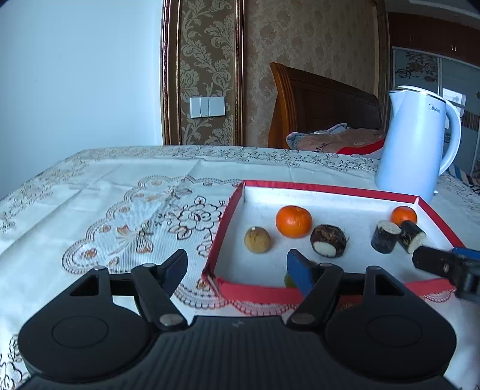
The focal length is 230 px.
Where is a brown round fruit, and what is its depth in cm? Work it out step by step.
Pixel: (257, 240)
Opposite edges: (244, 240), (271, 240)
Size in pixels = 271 - 244 = 27 px
Real size ≈ 2.8 cm
Distance = focal length × real size / size in pixels = 230 × 2.8 / 27 = 23.9 cm
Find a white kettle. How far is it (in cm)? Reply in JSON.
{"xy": [410, 165], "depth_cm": 33.9}
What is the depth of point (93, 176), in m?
0.433
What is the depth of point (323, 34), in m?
1.267
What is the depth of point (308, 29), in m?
1.163
